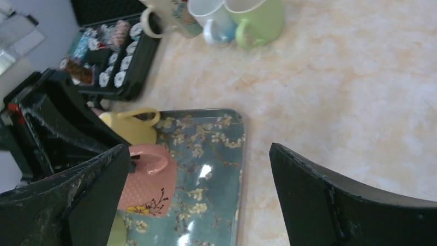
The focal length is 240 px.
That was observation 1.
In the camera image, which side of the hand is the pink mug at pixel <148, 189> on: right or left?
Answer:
left
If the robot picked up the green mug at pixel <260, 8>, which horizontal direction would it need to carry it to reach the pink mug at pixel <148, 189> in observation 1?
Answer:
left
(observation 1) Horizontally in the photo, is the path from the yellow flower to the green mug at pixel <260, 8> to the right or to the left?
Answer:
right
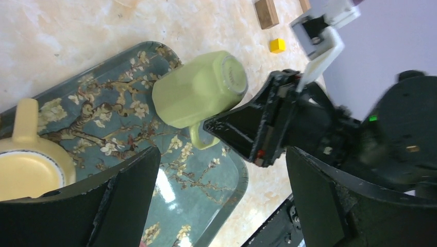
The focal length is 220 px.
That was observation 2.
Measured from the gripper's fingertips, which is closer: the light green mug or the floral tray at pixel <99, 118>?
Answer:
light green mug
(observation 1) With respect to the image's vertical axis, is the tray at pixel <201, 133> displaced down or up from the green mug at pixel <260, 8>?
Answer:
down
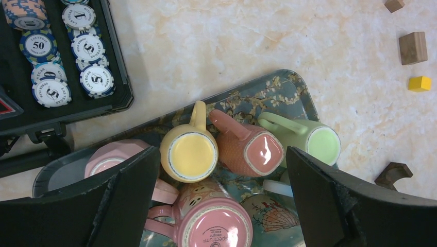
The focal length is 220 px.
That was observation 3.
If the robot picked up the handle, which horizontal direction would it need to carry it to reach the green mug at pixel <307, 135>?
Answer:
right
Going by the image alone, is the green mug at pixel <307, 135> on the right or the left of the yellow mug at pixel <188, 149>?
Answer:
right
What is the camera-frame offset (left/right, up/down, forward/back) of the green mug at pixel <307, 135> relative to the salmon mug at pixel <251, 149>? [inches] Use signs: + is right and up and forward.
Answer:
[3.0, 0.6, 0.9]
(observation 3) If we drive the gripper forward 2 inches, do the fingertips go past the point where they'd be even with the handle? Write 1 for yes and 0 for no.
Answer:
0
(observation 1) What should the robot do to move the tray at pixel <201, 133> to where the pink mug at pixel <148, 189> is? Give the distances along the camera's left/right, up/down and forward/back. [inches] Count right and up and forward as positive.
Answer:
[-2.3, -2.1, -6.3]
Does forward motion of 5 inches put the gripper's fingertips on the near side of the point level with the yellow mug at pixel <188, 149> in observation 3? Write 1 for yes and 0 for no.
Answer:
0
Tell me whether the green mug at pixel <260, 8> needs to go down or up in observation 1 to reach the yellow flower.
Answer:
down
